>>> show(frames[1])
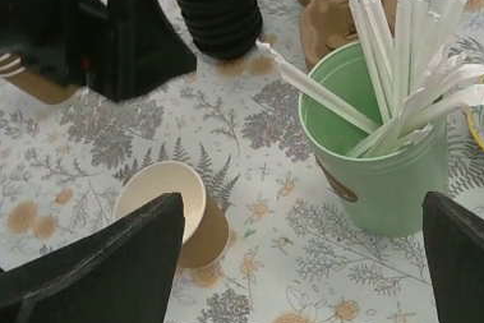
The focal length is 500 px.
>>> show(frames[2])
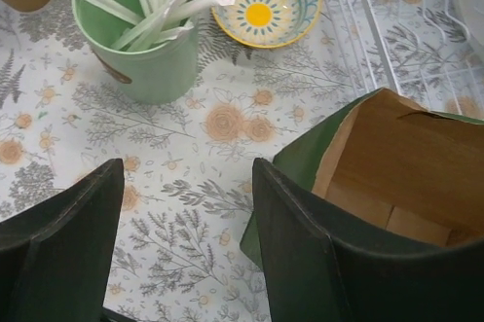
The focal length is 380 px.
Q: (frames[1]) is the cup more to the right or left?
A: right
